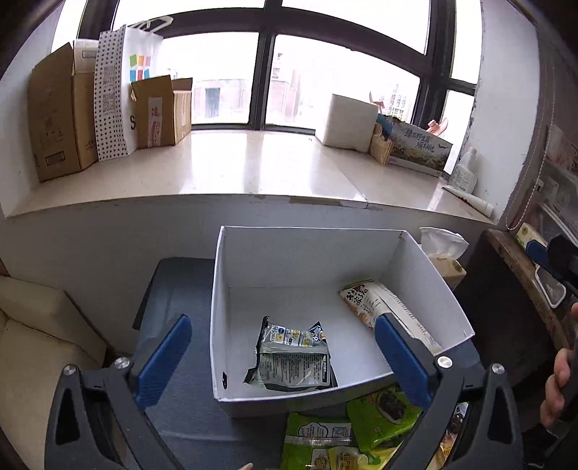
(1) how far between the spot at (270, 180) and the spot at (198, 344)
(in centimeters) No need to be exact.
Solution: Close to 29 cm.
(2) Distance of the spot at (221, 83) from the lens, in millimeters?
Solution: The depth is 624 mm.
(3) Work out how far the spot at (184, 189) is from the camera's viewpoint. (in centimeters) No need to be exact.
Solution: 32 cm or so.
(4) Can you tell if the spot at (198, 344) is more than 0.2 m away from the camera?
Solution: yes
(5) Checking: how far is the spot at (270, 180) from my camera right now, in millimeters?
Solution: Somewhere near 377 mm.
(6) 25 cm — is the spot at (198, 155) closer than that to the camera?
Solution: no
